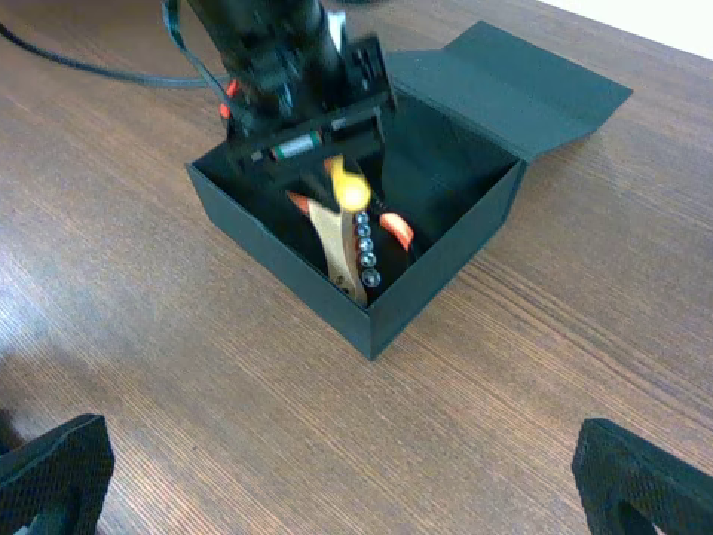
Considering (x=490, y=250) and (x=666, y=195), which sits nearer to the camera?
(x=490, y=250)

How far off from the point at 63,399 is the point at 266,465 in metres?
0.171

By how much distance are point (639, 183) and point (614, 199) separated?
0.035 meters

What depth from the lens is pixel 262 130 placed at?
10.99 inches

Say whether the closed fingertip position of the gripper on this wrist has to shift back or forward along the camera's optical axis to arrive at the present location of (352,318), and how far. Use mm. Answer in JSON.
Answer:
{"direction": "forward", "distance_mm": 244}

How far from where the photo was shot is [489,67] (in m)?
0.558

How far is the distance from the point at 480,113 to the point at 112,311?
361mm

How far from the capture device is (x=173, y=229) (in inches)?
17.66

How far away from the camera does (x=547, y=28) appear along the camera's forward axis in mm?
594

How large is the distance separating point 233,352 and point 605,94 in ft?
1.554

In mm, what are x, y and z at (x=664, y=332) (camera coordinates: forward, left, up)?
(386, -243, -51)

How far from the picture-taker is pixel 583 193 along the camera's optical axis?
1.504 ft

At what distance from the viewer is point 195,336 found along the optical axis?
39.1 cm

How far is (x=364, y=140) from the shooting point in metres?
0.281

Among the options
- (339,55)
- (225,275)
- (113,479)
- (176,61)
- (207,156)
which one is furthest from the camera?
(176,61)

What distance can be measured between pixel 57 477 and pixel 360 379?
0.993 ft

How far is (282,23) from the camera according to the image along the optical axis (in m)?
0.228

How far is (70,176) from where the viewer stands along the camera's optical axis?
487 mm

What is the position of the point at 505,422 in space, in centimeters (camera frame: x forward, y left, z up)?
(35.1, -10.8, -11.2)

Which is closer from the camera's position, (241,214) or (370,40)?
(370,40)

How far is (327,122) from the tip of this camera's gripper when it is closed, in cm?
20.7

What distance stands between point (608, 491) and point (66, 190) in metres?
0.530

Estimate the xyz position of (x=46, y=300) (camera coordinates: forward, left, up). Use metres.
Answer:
(0.411, 0.272, -0.029)

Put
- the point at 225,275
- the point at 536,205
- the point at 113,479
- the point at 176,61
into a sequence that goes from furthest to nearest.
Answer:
the point at 176,61
the point at 536,205
the point at 225,275
the point at 113,479

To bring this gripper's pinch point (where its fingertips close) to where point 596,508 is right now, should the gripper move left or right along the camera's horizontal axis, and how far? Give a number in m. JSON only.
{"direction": "right", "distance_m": 0.047}

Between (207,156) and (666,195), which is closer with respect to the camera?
(207,156)

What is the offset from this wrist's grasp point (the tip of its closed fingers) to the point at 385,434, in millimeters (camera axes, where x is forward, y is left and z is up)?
(253, -24, -86)
